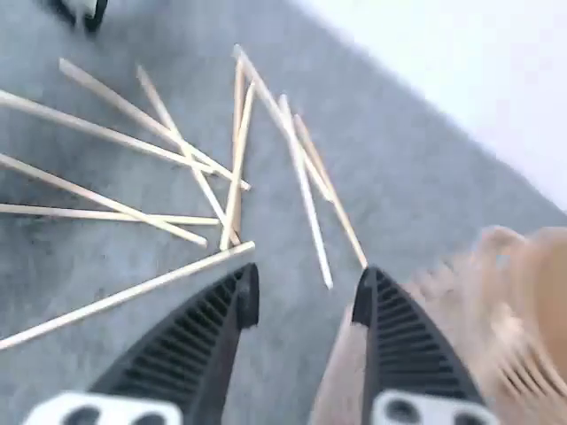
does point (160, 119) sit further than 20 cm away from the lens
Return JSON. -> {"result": true}
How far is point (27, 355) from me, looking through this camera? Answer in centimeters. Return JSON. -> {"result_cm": 25}
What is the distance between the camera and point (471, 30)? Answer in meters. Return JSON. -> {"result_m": 0.42}
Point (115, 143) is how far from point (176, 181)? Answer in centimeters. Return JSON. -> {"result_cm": 6}
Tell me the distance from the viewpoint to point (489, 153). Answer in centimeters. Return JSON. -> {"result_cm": 49}
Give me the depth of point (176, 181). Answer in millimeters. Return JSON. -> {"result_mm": 347}
